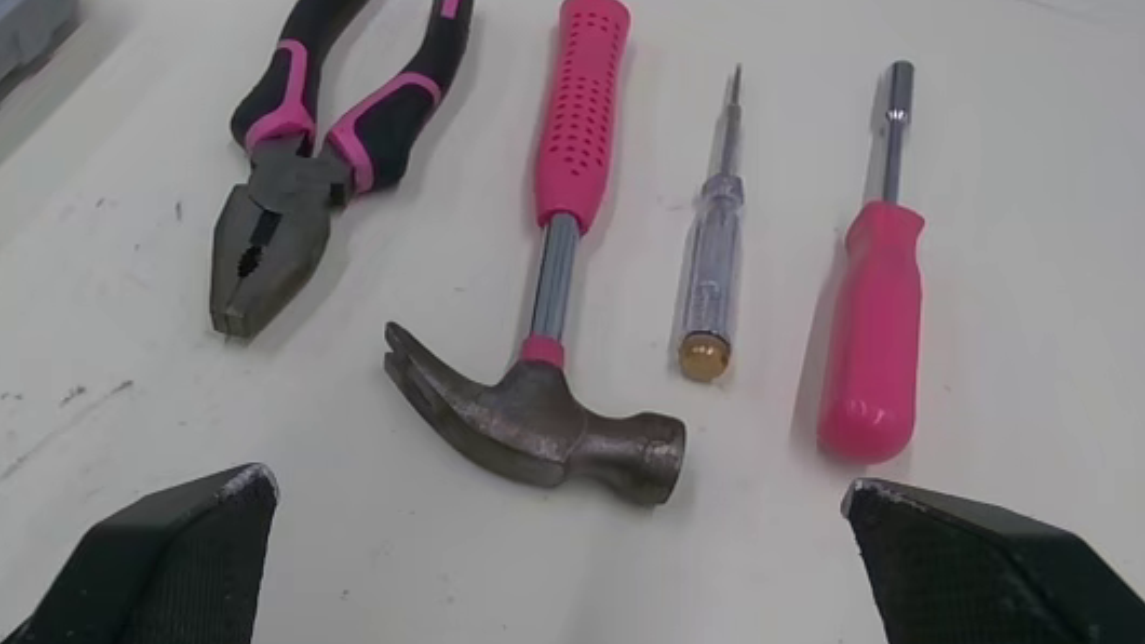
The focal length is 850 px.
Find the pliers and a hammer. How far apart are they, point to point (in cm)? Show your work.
Pliers: at (273, 223), depth ≈ 21.0 cm
Hammer: at (523, 428), depth ≈ 19.5 cm
Gap across the image ≈ 8.1 cm
Depth gap = 21.0 - 19.5 = 1.5 cm
Distance = √(gap across the image² + depth gap²) = √(8.1² + 1.5²) = 8.2 cm
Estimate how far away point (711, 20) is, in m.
0.295
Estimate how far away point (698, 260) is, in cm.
23.4
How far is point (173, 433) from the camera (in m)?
0.194
